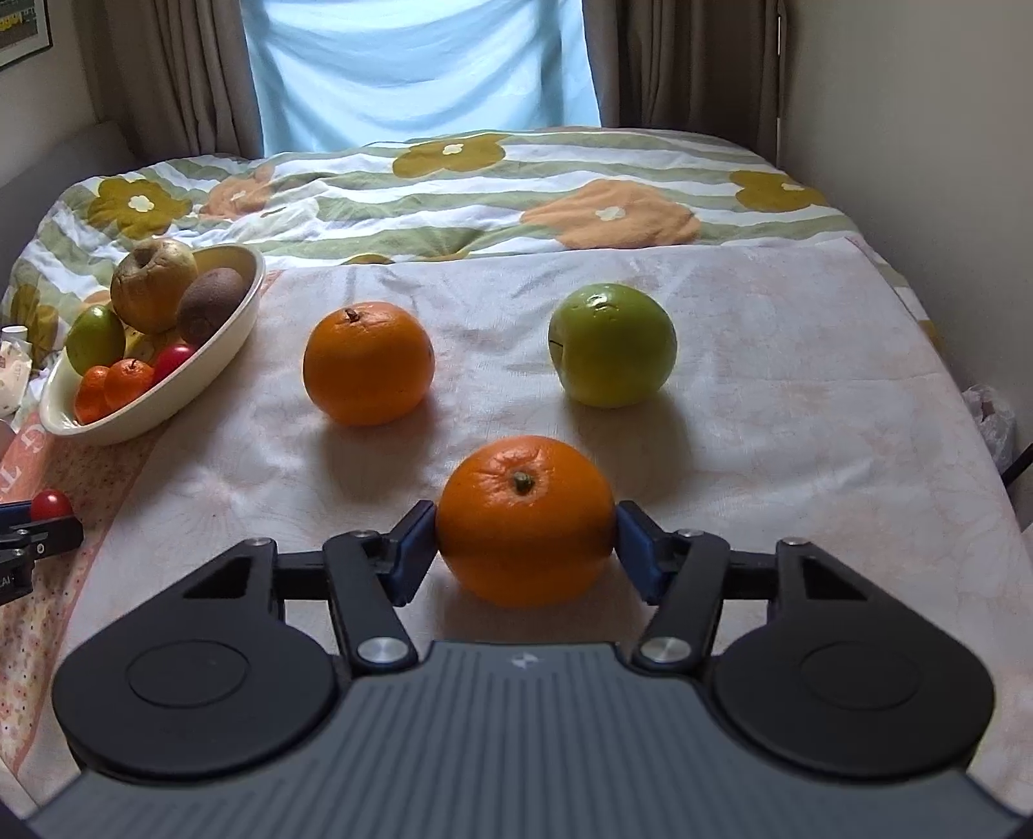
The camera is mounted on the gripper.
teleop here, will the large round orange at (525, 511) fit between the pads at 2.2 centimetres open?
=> no
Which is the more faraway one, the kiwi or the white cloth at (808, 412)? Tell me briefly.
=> The kiwi is the more distant one.
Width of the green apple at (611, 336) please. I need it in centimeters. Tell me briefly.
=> Probably around 5.3 centimetres.
